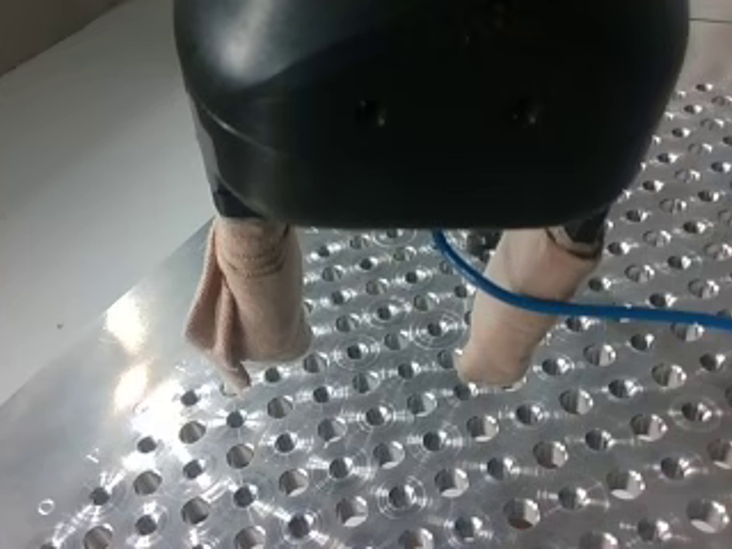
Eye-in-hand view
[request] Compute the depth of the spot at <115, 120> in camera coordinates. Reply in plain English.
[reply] Estimated at 192.7 centimeters.
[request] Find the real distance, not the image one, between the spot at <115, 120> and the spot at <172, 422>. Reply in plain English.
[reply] They're about 187.8 centimeters apart.
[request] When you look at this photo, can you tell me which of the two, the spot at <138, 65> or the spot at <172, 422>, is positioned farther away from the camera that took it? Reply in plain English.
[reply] It's the spot at <138, 65>.
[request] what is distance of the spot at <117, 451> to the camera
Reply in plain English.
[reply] 21.6 centimeters, roughly.
